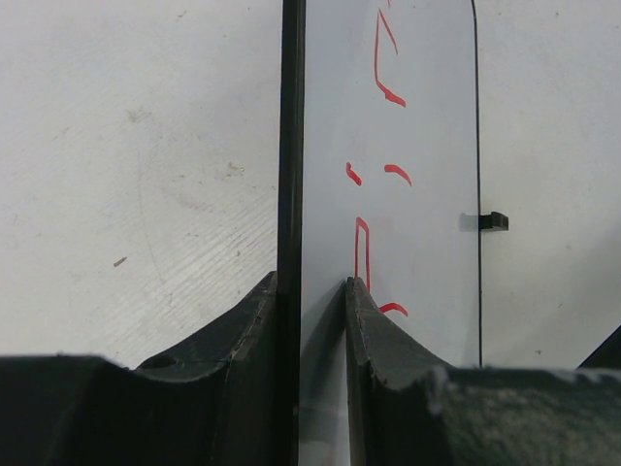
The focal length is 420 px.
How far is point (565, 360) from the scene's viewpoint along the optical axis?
39.1 cm

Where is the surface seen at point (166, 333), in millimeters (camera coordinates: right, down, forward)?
(-123, 86, 363)

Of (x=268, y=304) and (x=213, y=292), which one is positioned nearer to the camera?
(x=268, y=304)

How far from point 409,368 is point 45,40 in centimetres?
43.9

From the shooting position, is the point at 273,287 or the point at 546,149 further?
the point at 546,149

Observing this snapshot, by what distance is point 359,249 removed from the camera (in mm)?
161

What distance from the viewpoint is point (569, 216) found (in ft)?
1.33

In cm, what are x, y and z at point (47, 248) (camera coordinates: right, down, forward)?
(-22.2, 1.3, 36.2)

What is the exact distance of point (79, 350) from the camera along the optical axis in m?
0.36

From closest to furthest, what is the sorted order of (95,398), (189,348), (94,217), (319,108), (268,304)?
(95,398), (189,348), (268,304), (319,108), (94,217)

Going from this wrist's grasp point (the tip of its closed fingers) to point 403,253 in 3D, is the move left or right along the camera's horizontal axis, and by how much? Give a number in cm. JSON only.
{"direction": "right", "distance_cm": 4.4}

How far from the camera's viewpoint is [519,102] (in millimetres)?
411

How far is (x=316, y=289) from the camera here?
133mm

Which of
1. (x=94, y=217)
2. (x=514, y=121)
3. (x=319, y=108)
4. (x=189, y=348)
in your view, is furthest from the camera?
(x=514, y=121)

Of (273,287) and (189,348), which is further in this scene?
(273,287)

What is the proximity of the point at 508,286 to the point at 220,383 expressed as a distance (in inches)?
15.27

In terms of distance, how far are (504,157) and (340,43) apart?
304 mm

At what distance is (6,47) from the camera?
37.4 centimetres

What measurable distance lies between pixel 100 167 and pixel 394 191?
28.3 centimetres

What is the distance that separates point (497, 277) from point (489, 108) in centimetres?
16.6

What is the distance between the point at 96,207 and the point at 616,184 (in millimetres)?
499

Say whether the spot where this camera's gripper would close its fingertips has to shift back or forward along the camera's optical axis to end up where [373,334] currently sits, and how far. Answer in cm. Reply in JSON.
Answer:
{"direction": "back", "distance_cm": 5.8}

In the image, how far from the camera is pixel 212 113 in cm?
38.3

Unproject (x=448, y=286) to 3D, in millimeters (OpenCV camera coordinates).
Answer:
(95, 37, 282)

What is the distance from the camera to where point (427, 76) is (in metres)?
0.26

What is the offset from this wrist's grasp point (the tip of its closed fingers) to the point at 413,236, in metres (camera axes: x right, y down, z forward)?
(0.054, -0.017, 0.073)

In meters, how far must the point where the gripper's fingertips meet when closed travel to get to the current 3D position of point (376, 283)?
0.04
